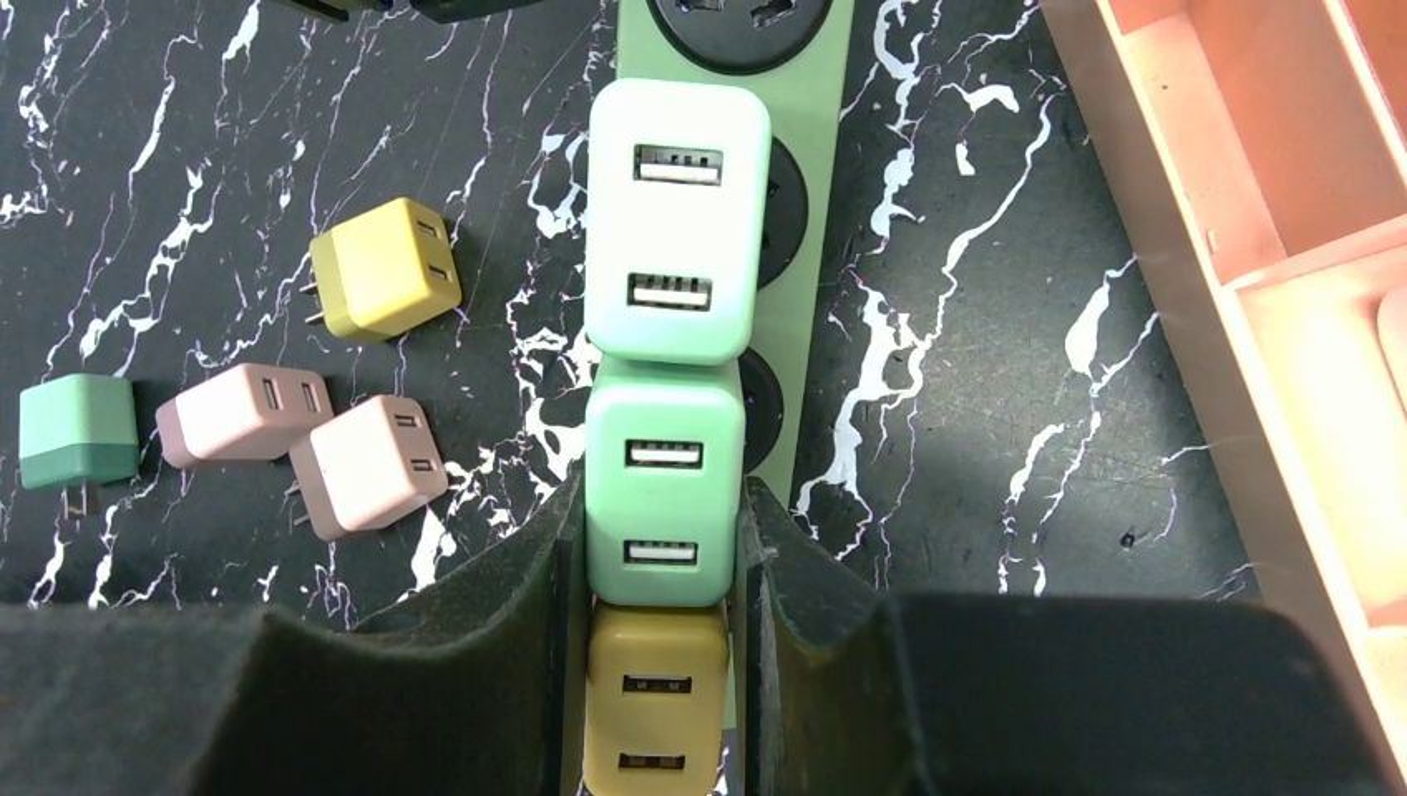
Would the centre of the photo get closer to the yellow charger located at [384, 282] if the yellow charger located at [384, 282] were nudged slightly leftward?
No

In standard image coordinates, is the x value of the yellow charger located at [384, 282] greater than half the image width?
No

